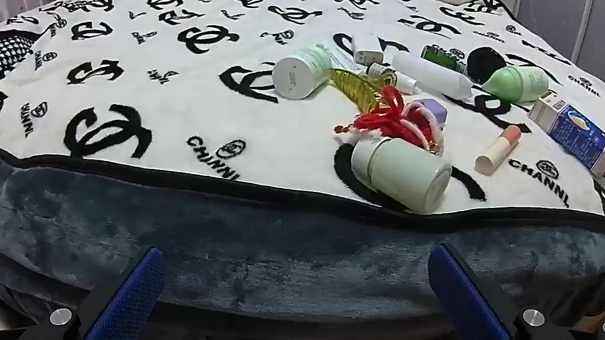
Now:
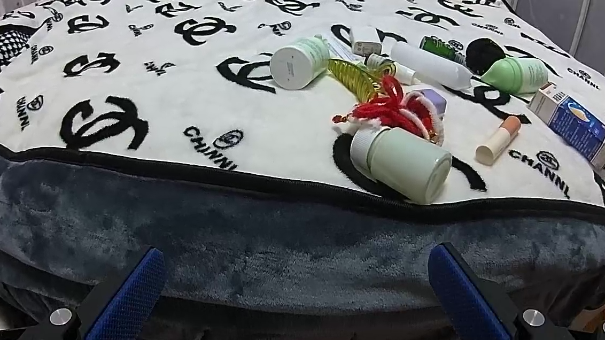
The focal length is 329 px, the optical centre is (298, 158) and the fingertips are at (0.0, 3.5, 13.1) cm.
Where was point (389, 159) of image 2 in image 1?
[390, 170]
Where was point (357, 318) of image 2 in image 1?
[356, 326]
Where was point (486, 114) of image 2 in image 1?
[487, 123]
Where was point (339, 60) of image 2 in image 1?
[340, 70]
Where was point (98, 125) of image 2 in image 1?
[102, 133]
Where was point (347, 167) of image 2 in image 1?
[347, 177]
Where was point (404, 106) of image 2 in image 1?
[404, 117]
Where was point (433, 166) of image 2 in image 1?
[433, 176]
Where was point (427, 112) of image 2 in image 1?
[428, 123]
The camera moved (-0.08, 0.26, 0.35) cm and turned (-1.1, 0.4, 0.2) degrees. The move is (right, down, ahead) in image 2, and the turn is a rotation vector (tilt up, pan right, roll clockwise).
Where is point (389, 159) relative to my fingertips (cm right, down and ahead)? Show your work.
Same point in image 1: (390, 170)
Lens distortion: small
Corrected for the turn = (390, 170) rotated by (1.1, -0.4, -0.2) degrees = (388, 163)
Parallax in y = 163 − 159 = 4 px, too small to triangulate
Estimated depth ≈ 22.0 cm
Right of the camera ≈ 6.3 cm
Down from the camera ≈ 0.1 cm
From the fingertips = (right, down, depth) − fingertips = (6.3, 0.1, 22.0) − (0.0, 3.5, 13.1) = (6.3, -3.4, 8.9) cm
Between the fingers? no
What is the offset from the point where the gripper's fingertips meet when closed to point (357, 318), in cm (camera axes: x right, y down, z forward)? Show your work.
Same point in image 1: (356, 326)
Lens distortion: too large to triangulate
Estimated depth ≈ 20.8 cm
Right of the camera ≈ 4.1 cm
Down from the camera ≈ 11.2 cm
From the fingertips = (right, down, depth) − fingertips = (4.1, 11.2, 20.8) − (0.0, 3.5, 13.1) = (4.1, 7.7, 7.7) cm
Between the fingers? no
